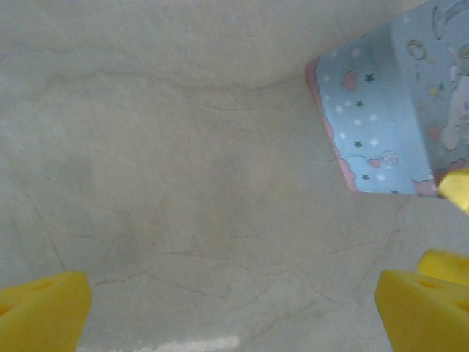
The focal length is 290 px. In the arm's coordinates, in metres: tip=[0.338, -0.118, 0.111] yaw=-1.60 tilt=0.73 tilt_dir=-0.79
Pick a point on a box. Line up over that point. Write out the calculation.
Box: at (382, 125)
Going straight down, the gripper lands at: (150, 242)
Error right in the image ~ 0.148 m
Error up in the image ~ 0.076 m
Image right, in the arm's axes = (cos(yaw), sin(yaw)) = (cos(-1.60), sin(-1.60)) = (-0.029, -1.000)
Image up, in the arm's axes = (-sin(yaw), cos(yaw)) = (1.000, -0.029)
Move = error right * image right + error up * image up = 0.148 * (-0.029, -1.000) + 0.076 * (1.000, -0.029) = (0.072, -0.150) m
Goal = tip + move = (0.338, -0.118) + (0.072, -0.150) = (0.410, -0.268) m
Distance to move = sqrt(0.072**2 + (-0.150)**2) = 0.166 m
Lined up before the move (within 0.02 m)? 0.166 >= 0.02, so no
